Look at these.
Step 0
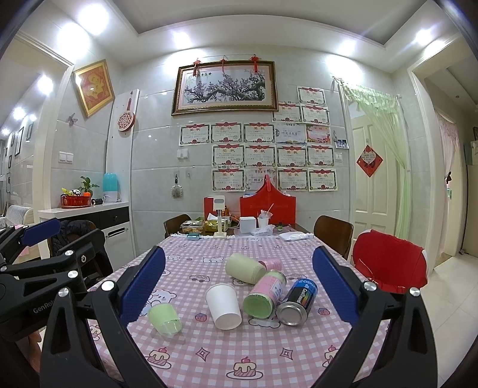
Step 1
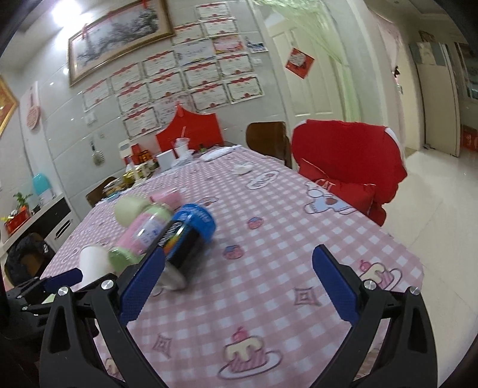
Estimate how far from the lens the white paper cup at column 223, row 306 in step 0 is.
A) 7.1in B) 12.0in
B
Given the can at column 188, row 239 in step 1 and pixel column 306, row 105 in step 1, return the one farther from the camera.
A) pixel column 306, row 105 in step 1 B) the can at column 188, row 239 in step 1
A
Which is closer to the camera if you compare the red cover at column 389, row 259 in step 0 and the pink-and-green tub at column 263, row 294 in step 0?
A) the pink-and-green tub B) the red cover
A
